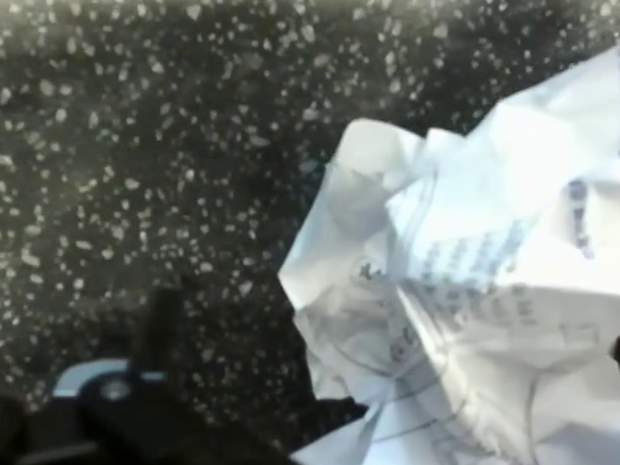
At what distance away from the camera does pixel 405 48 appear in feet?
0.517

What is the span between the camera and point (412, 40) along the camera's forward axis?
157mm

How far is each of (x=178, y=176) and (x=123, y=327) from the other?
0.037 meters

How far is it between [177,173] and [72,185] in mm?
22

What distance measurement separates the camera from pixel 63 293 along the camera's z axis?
0.161m

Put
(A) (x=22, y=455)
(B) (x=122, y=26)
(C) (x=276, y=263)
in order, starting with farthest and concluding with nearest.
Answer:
1. (C) (x=276, y=263)
2. (B) (x=122, y=26)
3. (A) (x=22, y=455)

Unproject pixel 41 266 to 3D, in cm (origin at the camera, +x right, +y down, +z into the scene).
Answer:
(-5.8, 0.7, 15.8)

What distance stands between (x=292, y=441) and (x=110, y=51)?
10.0 centimetres

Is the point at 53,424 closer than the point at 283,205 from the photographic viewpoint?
Yes

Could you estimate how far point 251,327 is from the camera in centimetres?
17.1

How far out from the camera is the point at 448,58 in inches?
6.30

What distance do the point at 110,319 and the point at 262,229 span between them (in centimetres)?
3.9

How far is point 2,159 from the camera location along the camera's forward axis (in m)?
0.150

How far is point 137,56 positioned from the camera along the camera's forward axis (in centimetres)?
14.8

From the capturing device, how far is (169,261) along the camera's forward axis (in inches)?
6.40

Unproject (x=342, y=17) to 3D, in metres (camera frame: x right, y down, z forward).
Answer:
(0.006, -0.044, 0.153)

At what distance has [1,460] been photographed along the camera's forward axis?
0.315ft

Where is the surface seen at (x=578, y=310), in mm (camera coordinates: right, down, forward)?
(42, 12, 123)

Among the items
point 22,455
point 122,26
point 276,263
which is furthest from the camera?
point 276,263

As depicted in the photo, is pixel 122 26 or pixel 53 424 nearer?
pixel 53 424

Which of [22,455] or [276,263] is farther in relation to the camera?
[276,263]

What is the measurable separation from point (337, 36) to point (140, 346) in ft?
0.245

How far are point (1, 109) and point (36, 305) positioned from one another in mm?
43
